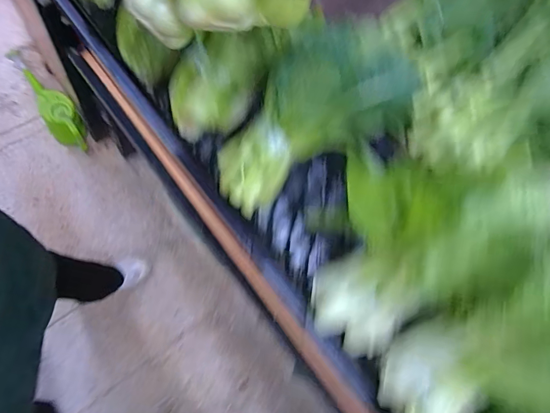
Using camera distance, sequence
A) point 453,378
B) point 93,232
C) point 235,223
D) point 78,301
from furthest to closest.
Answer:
point 93,232, point 78,301, point 235,223, point 453,378

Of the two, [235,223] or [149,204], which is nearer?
[235,223]

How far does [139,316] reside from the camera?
46.96 inches

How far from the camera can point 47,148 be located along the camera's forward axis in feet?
4.47

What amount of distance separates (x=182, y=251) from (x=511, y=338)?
3.621ft

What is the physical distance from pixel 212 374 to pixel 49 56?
4.541 feet

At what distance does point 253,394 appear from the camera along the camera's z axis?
119.3 cm

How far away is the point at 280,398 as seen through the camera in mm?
1204

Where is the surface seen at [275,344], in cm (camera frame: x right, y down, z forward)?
(-0.5, 44.4, 124.7)

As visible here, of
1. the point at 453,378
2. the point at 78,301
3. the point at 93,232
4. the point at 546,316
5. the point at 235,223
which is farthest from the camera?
the point at 93,232

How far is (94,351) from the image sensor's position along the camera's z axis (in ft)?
3.79

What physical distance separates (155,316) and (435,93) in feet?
3.41

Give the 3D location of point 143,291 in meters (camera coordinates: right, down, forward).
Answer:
(-0.438, 0.279, 1.218)

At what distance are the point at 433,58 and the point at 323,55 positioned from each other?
0.16 meters

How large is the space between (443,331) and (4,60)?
186.8 cm

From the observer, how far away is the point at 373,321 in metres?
0.41

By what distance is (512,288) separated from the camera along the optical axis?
14.01 inches

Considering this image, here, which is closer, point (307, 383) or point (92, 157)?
point (307, 383)

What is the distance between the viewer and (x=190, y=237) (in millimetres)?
1353

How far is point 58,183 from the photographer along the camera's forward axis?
52.23 inches

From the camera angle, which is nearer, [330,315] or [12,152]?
[330,315]

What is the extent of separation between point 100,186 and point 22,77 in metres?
0.63

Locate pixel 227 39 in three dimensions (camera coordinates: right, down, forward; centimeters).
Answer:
(-5.8, -20.0, 43.9)
